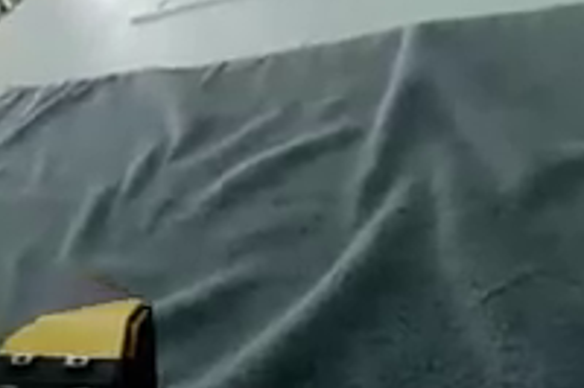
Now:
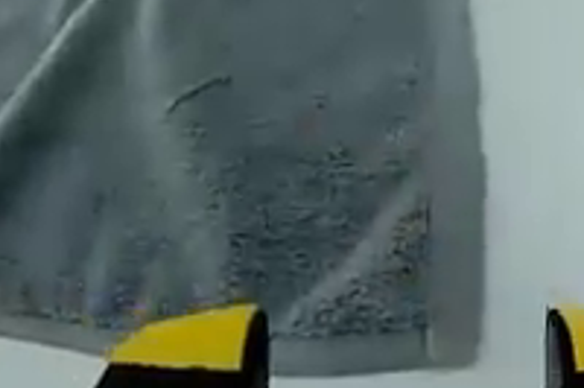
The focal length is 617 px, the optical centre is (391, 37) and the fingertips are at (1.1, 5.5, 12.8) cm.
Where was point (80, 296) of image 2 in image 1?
out of view
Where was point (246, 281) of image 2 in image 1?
out of view
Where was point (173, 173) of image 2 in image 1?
[489, 349]
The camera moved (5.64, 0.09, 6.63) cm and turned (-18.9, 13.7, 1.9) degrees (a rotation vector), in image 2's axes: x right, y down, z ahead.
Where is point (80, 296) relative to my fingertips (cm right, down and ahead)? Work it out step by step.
Same point in image 1: out of view, so can't triangulate
Estimated depth ≈ 16.9 cm
Right of the camera ≈ -10.1 cm
Down from the camera ≈ 8.4 cm
Offset = (right, down, depth) - fingertips = (-10.1, 8.4, 16.9) - (1.1, 5.5, 12.8) = (-11.2, 2.9, 4.1) cm
Between the fingers? no
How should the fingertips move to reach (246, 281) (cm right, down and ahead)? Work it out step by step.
Same point in image 1: out of view, so can't triangulate
Estimated depth ≈ 16.7 cm
Right of the camera ≈ -4.3 cm
Down from the camera ≈ 7.2 cm
Offset = (right, down, depth) - fingertips = (-4.3, 7.2, 16.7) - (1.1, 5.5, 12.8) = (-5.4, 1.7, 3.9) cm
Between the fingers? no
